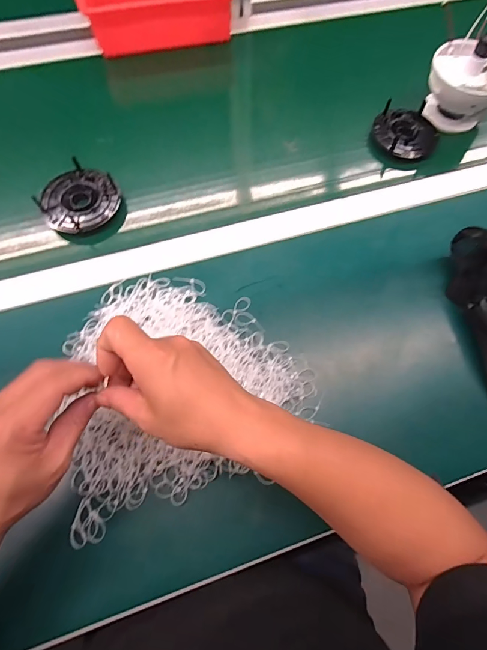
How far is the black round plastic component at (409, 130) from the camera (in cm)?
55.9
